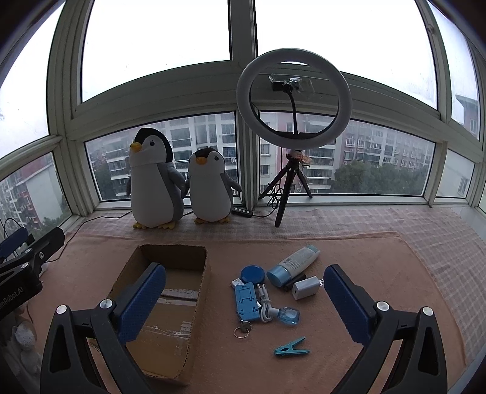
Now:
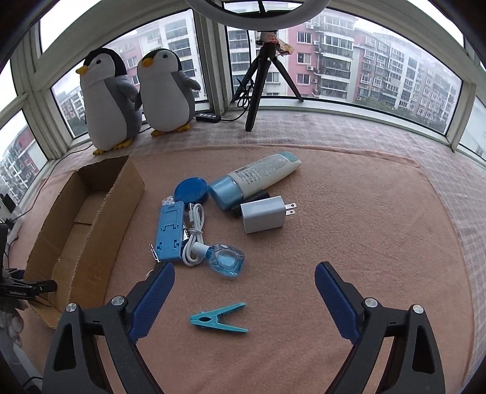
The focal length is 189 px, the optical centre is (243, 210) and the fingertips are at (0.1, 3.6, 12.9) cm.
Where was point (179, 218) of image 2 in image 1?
[252, 294]
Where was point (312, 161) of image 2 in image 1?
[325, 249]
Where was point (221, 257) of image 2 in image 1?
[288, 314]
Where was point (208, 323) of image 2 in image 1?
[287, 351]
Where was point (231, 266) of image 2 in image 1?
[294, 318]
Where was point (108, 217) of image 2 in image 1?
[201, 293]
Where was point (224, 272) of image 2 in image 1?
[290, 322]
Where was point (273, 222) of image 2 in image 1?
[312, 291]
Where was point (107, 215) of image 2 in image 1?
[202, 293]
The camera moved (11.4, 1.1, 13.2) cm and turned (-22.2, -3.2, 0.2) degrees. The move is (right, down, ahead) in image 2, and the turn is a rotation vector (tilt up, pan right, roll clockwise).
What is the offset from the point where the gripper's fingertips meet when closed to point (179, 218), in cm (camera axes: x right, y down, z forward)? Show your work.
Match in image 1: (252, 294)
Lens distortion: small
With the camera's turn undone = (252, 294) rotated by (22.2, 3.2, -0.2) degrees = (262, 216)
Disparity in x = 262 - 179 = 83 px
Pixels from centre = 262 - 243 = 19 px
Depth = (focal length * move right - pixels from centre * move ahead) / disparity = (189 * 11.4 - 19 * 13.2) / 83 = (2154.6 - 250.8) / 83 = 1903.8 / 83 = 22.9 cm
Right of the camera ~ -8.2 cm
Down from the camera ~ 1.0 cm
From the fingertips = (right, down, depth) - fingertips = (-8.2, 1.0, 22.9) - (0.1, 3.6, 12.9) = (-8.3, -2.6, 10.0) cm
Would closing now pinch that exact spot? no
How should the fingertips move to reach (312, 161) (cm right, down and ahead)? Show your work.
Match in image 1: (325, 249)
Lens distortion: too large to triangulate
Depth ~ 29.3 cm
Right of the camera ~ 11.4 cm
Down from the camera ~ -8.4 cm
From the fingertips = (right, down, depth) - fingertips = (11.4, -8.4, 29.3) - (0.1, 3.6, 12.9) = (11.3, -12.0, 16.4) cm
Would closing now pinch that exact spot? no
